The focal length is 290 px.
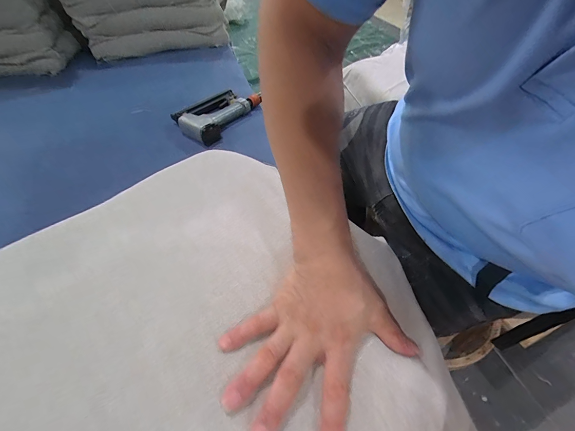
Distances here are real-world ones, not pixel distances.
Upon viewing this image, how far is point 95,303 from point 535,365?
1.325 meters

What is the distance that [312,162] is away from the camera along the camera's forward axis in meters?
0.286

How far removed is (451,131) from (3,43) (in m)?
1.165

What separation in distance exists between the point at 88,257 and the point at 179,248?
0.345 feet

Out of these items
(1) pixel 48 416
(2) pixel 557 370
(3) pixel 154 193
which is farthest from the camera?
(2) pixel 557 370

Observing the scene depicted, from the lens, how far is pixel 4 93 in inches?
31.23

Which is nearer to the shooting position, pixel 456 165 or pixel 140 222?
pixel 456 165

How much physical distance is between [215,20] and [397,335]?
3.646 feet

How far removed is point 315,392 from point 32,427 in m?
0.237

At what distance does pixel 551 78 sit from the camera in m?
0.155

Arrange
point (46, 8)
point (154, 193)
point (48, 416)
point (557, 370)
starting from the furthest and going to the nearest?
point (557, 370) > point (46, 8) > point (154, 193) > point (48, 416)

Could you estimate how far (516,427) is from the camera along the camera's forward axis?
91.1 centimetres

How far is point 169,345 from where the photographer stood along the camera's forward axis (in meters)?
0.286

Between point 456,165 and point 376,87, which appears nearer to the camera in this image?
point 456,165

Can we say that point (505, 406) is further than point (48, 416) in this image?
Yes

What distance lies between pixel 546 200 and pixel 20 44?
1221mm

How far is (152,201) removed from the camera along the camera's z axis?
416mm

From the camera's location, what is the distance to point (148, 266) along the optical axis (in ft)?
1.125

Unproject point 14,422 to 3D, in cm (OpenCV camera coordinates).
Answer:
(-22.4, 17.0, 23.9)

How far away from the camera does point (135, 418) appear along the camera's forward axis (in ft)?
0.806

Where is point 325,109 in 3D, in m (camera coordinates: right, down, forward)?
(0.035, -0.100, 0.273)

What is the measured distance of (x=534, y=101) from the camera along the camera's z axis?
16.9cm

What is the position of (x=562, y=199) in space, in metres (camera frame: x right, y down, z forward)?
(0.168, -0.010, 0.179)
